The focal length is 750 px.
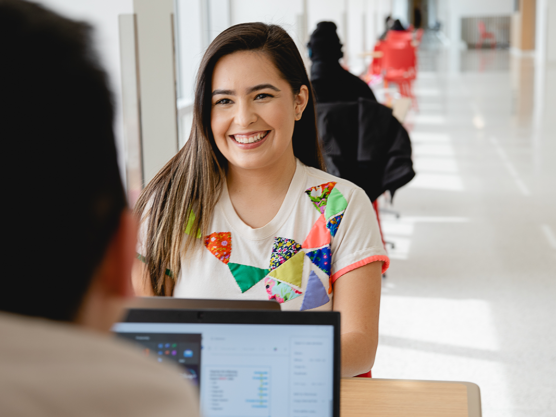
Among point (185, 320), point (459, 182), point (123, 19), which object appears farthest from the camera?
point (459, 182)

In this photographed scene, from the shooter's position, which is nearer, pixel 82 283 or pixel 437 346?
pixel 82 283

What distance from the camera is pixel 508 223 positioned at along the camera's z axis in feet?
16.2

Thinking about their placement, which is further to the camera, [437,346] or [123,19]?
[437,346]

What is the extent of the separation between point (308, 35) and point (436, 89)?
7.61m

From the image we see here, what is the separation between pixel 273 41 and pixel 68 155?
1.29 metres

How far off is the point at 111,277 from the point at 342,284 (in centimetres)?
113

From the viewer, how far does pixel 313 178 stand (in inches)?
62.5

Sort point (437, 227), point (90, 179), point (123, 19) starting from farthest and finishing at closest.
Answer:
point (437, 227) > point (123, 19) > point (90, 179)

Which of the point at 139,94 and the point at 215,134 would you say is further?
the point at 139,94

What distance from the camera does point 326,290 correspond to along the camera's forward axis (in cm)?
150

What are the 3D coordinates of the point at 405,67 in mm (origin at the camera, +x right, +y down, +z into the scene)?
(1866, -2069, 10986)

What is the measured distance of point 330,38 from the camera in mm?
3342

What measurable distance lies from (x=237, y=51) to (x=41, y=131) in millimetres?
1261

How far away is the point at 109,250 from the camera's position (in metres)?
0.38

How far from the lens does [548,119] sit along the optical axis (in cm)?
974

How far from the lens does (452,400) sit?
48.3 inches

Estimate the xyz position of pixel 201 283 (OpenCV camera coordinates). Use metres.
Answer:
(-0.15, 0.15, 1.48)

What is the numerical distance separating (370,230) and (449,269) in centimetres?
267

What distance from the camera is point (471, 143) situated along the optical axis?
819 centimetres

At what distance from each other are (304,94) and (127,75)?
841mm

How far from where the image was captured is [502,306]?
352 centimetres

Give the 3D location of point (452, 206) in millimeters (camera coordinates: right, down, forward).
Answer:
(1266, -17, 5447)
